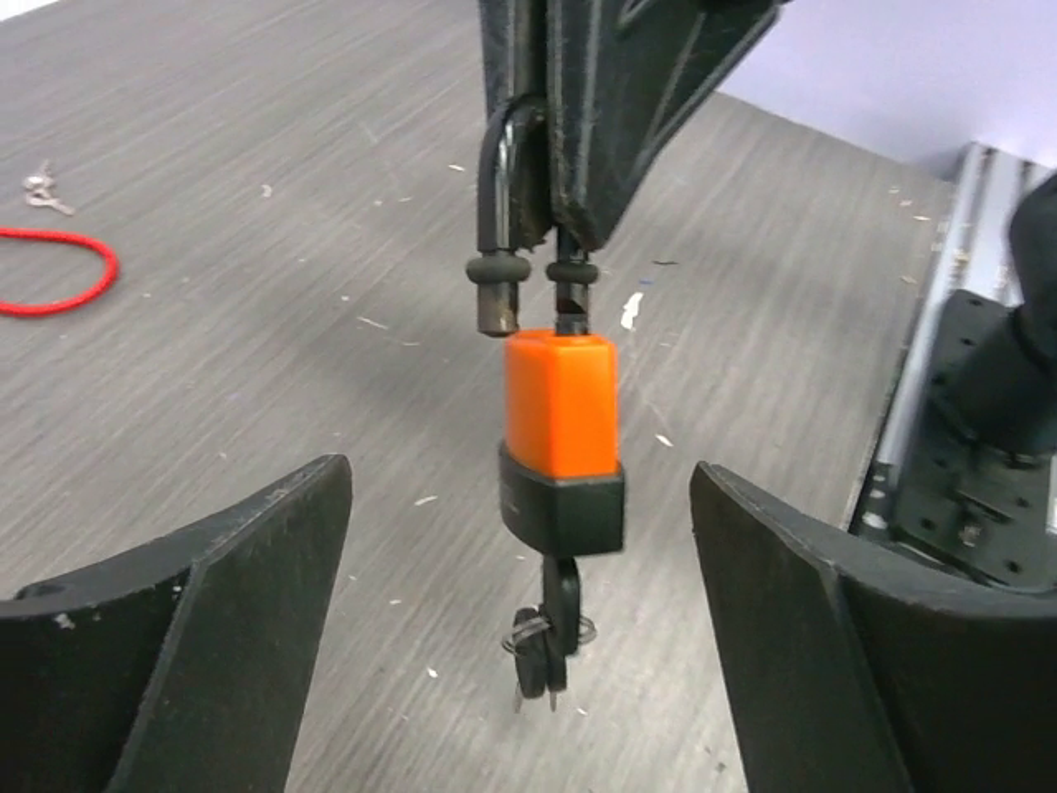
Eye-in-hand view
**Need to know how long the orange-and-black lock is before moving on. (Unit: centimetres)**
4.2cm.

